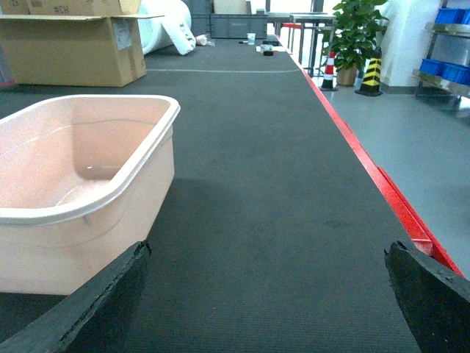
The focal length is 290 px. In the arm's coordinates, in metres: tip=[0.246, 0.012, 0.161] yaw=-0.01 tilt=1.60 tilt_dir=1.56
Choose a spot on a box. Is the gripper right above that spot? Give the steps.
Box: pixel (73, 236)
Going straight down, the gripper lands: below the image
Error right in the image ~ -0.157 m
Error up in the image ~ 0.124 m
Image right, in the arm's axes = (cos(yaw), sin(yaw)) = (cos(-0.01), sin(-0.01)) = (1.000, -0.010)
Image up, in the arm's axes = (-sin(yaw), cos(yaw)) = (0.010, 1.000)
Move = error right * image right + error up * image up = -0.157 * (1.000, -0.010) + 0.124 * (0.010, 1.000) = (-0.156, 0.126) m
Target = tip + move = (0.246, 0.012) + (-0.156, 0.126) = (0.090, 0.138) m
Length of the move = sqrt((-0.156)**2 + 0.126**2) = 0.201 m
Lined up (within 0.02 m)? 0.201 >= 0.02, so no
